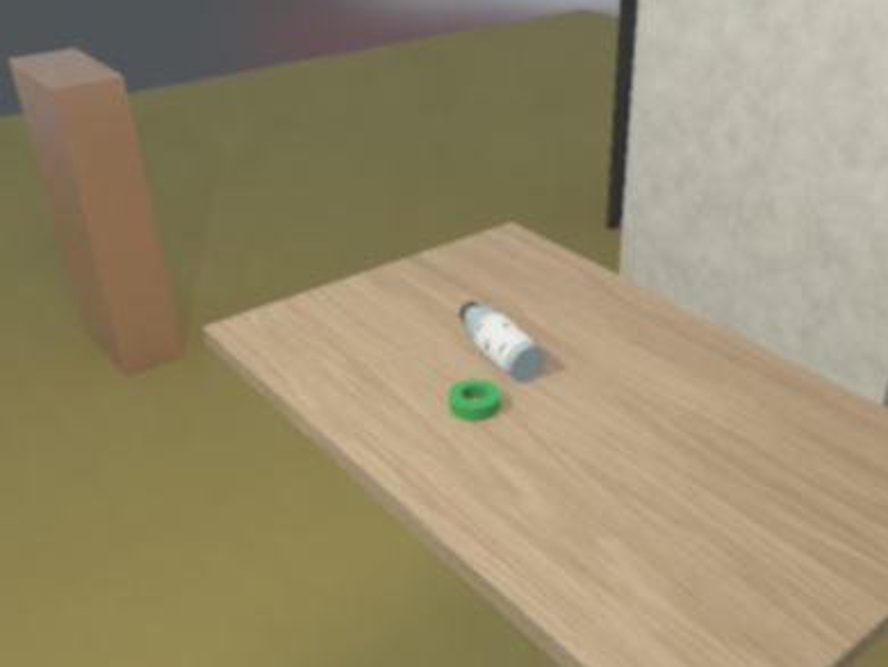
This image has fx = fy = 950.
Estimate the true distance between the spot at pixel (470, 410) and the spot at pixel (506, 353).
0.097 m
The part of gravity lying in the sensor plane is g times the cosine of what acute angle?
31°
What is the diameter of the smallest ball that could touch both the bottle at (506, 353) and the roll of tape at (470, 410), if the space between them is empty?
0.026 m
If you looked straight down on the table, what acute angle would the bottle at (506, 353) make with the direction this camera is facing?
26°
